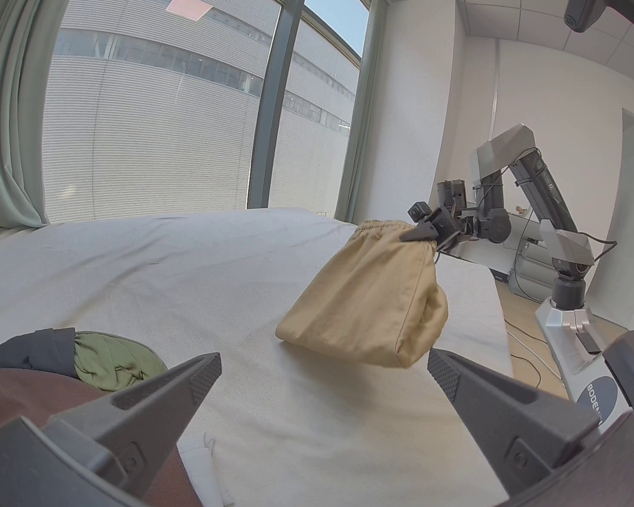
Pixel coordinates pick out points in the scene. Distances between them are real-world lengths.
Going straight from the spot at [319, 197] to the spot at [462, 156] covers 1.76 m.
The actual distance between the spot at [238, 131] and the spot at [339, 68] is close to 1.26 m.
The camera depth at the spot at [319, 197] is 2.10 m.
Of the spot at [339, 68] and the spot at [238, 131], nearest the camera position is the spot at [238, 131].
Between the spot at [419, 396] and the spot at [462, 156], the object deeper in the scene is the spot at [462, 156].
